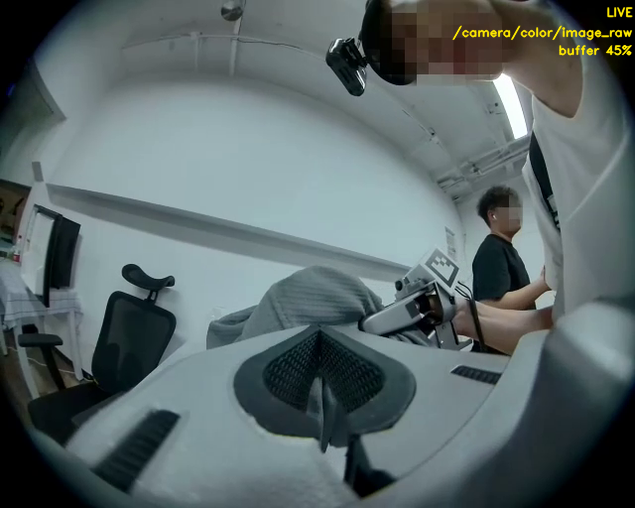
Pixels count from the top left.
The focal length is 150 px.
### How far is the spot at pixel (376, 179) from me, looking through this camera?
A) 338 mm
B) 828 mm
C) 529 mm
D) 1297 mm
D)

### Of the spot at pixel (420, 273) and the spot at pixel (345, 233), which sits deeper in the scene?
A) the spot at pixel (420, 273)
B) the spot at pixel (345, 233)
B)

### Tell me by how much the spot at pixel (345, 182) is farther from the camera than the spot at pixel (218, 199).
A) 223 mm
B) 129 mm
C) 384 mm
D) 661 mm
C)

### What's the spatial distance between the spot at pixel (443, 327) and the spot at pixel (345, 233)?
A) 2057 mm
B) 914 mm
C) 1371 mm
B)

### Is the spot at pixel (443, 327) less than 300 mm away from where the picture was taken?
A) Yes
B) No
A)

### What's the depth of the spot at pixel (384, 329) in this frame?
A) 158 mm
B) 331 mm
A)

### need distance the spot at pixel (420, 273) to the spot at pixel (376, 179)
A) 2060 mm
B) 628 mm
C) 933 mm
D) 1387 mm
D)

